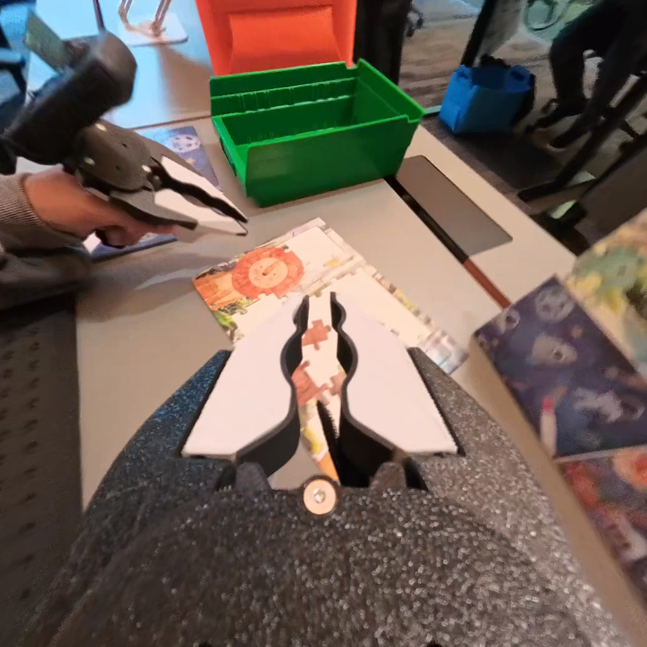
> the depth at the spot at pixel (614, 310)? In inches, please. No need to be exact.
9 in
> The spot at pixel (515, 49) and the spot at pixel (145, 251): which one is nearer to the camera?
the spot at pixel (145, 251)
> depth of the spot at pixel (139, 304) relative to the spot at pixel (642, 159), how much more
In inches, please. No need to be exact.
5 in
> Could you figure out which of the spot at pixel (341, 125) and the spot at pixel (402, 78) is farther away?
the spot at pixel (402, 78)
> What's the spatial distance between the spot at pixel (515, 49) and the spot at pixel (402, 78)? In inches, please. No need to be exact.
61 in
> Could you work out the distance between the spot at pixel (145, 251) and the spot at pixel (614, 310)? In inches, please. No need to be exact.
20 in
